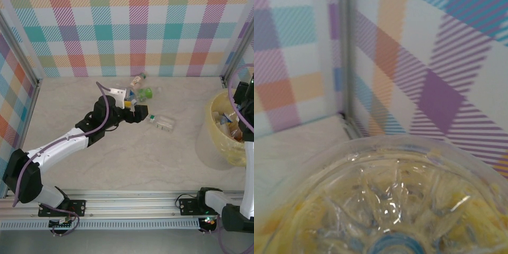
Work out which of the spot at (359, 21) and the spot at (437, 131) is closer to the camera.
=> spot at (437, 131)
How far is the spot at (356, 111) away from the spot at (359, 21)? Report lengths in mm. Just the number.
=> 308
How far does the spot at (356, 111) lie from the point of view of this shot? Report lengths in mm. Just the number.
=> 735
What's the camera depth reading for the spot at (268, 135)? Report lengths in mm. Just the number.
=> 634
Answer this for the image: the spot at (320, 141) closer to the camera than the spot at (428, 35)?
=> No
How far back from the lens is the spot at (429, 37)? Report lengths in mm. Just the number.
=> 326
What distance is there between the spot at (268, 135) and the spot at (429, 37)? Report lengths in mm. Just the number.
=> 547
